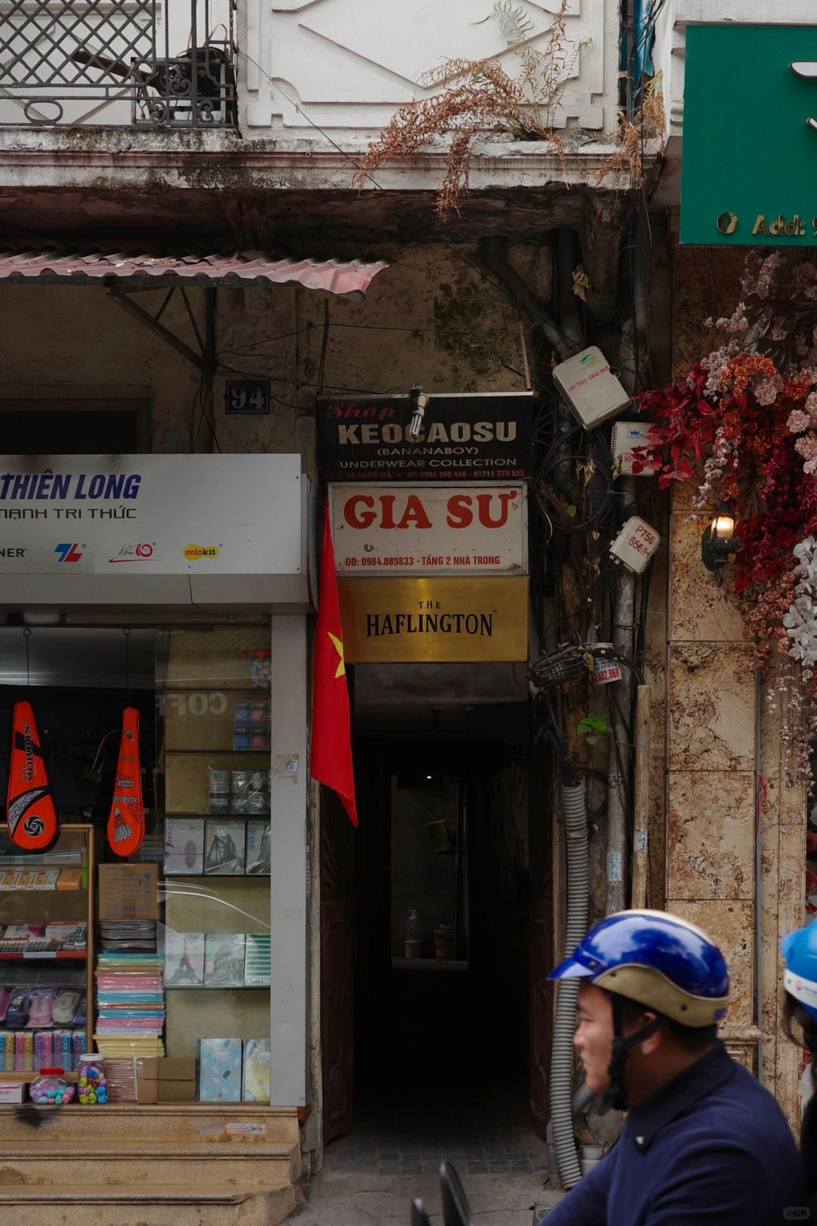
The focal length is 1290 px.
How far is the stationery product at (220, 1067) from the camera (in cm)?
687.9
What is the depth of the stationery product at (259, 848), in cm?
708.2
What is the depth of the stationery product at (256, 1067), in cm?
684.8
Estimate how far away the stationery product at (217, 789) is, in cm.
714.5
